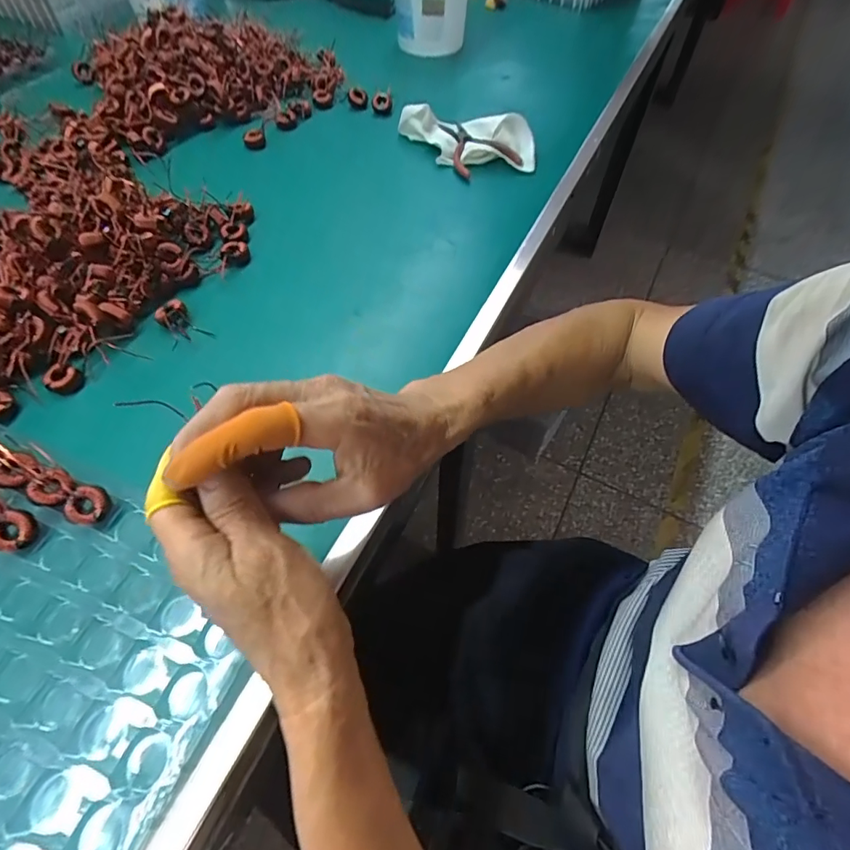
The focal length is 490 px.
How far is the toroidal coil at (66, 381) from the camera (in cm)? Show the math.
Edge pixels: (42, 379), (84, 379)
True size parallel to the image plane ~ 3.5 cm
Size in pixels = 84 - 42 = 42 px
Depth = focal length * true size / size in pixels = 490 * 3.5 / 42 = 40.8 cm
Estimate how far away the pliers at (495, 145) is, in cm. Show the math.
Edge pixels: (438, 123), (523, 165)
True size parallel to the image plane ~ 11.7 cm
Size in pixels = sqrt((523 - 438)**2 + (165 - 123)**2) = 95 px
Depth = focal length * true size / size in pixels = 490 * 11.7 / 95 = 60.3 cm
